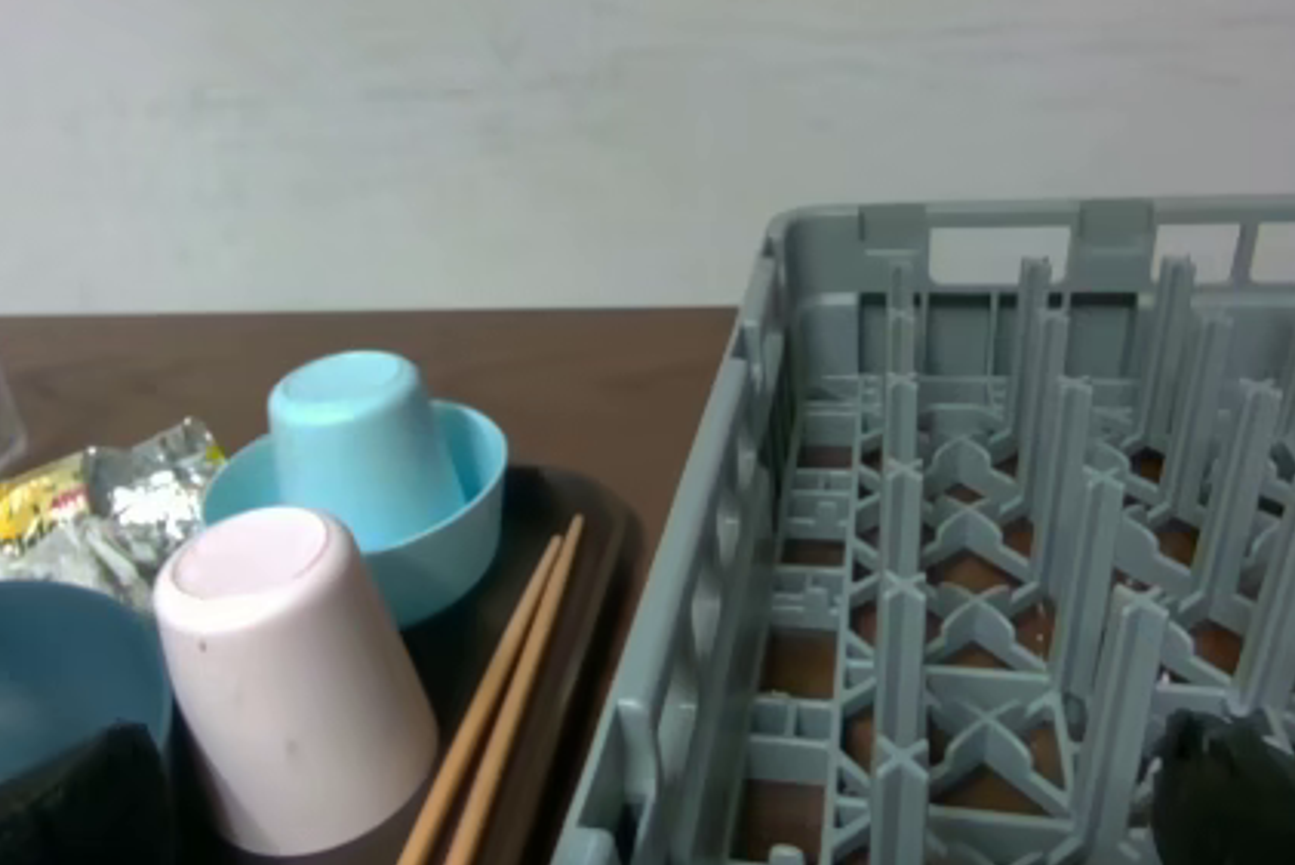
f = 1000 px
- Should the camera pan left to bring the white cup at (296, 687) to the centre of the shot?
- yes
- If you covered the right half of this photo with your hand, would most of the white cup still be visible?
- yes
